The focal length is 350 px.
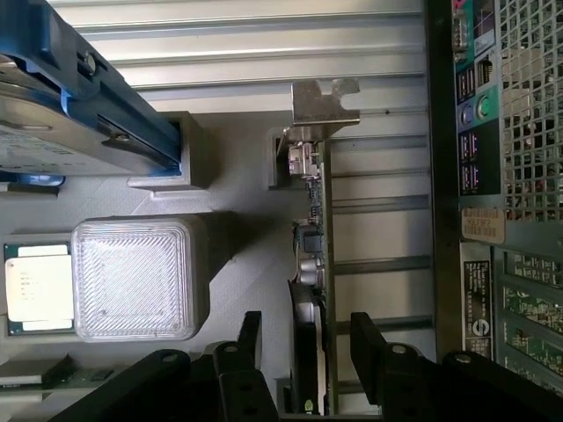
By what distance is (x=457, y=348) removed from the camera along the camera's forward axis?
0.207 metres

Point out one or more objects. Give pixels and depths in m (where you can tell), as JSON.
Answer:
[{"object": "gpu", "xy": [313, 255], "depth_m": 0.145}, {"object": "processor chip", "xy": [35, 286], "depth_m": 0.199}, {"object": "clear plastic block", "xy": [136, 277]}, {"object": "grey parts holder", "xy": [246, 189], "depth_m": 0.217}]

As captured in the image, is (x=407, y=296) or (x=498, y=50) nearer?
(x=498, y=50)

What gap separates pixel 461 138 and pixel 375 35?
86 millimetres

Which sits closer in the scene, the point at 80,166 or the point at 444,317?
the point at 80,166

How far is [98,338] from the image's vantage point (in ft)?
0.247

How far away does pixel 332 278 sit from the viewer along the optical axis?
14.6 centimetres

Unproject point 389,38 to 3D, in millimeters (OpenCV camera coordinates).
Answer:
(70, -114, 220)

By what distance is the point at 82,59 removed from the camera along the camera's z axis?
0.287ft

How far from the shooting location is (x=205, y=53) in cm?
22.0

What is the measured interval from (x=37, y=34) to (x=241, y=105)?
0.518 ft

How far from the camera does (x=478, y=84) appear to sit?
181mm

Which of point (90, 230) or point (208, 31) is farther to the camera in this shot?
point (208, 31)

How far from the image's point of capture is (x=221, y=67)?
22.1 centimetres

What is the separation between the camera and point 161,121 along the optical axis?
0.150 m

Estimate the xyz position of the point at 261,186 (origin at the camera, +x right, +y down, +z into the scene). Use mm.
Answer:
(-12, -18, 218)

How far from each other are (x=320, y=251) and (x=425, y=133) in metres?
0.130

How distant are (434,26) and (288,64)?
0.089 metres
